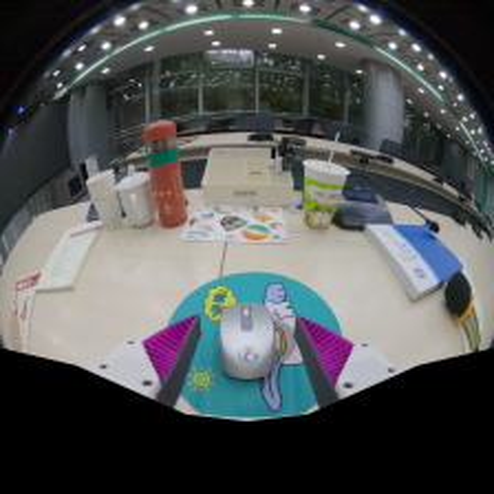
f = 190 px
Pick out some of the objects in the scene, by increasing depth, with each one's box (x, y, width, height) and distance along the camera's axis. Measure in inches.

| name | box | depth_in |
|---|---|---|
| teal mouse pad | [170, 271, 170, 148] | 6.2 |
| silver computer mouse | [218, 302, 60, 77] | 7.1 |
| green paper cup | [302, 161, 46, 68] | 12.1 |
| red thermos bottle | [143, 121, 44, 106] | 13.0 |
| white ceramic mug | [117, 165, 37, 62] | 13.3 |
| white paper cup | [93, 192, 28, 37] | 14.6 |
| sticker sheet | [181, 205, 108, 38] | 15.9 |
| beige box | [201, 148, 92, 59] | 18.4 |

